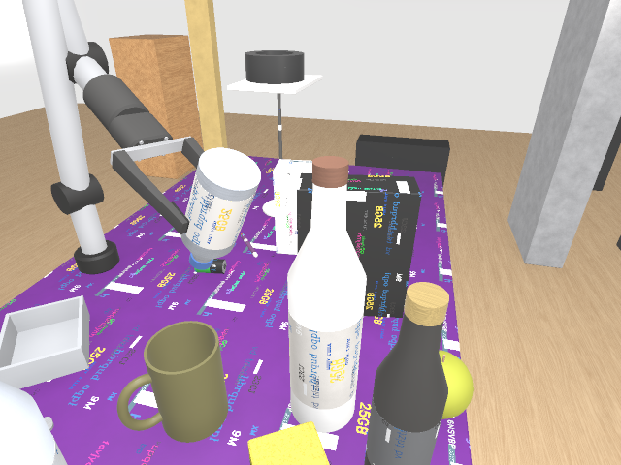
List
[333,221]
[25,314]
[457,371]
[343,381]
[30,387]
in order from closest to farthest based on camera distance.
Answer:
[333,221] → [343,381] → [457,371] → [30,387] → [25,314]

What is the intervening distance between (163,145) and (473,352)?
4.865 feet

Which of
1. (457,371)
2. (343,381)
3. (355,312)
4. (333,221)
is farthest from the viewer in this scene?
(457,371)

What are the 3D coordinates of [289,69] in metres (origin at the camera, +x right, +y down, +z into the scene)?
(-0.039, -0.304, 0.742)

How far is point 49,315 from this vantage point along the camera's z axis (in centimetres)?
57.8

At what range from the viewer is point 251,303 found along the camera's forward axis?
2.081 feet

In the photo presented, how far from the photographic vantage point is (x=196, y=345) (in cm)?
45.8

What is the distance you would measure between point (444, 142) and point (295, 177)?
1549 millimetres

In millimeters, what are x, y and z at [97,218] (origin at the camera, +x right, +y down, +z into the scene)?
(-363, -24, 681)

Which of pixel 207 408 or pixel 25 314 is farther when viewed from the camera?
pixel 25 314

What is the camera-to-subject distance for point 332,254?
0.35m

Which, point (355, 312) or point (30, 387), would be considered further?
point (30, 387)

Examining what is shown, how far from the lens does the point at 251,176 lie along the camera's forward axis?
42.0 centimetres

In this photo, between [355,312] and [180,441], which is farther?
[180,441]

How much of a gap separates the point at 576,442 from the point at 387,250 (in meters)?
1.20

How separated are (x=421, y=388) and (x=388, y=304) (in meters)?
0.29

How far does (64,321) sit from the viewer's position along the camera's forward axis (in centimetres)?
59.2

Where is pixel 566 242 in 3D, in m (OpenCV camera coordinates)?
(1.296, 0.052, 2.022)

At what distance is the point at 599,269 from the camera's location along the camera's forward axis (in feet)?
6.86

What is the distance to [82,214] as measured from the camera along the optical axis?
656 mm

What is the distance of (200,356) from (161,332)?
0.203 feet

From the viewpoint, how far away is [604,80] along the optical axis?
1659 millimetres

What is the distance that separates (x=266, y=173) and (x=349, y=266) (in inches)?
32.00
